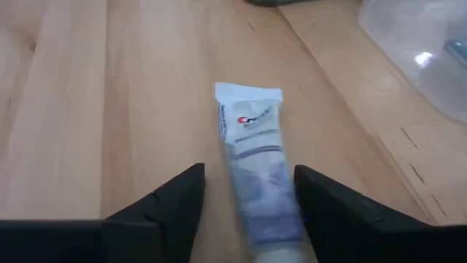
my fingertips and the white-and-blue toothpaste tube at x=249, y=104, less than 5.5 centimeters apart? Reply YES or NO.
YES

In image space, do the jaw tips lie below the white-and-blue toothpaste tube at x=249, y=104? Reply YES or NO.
YES

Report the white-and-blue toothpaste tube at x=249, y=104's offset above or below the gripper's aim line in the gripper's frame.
up 2.9 centimeters

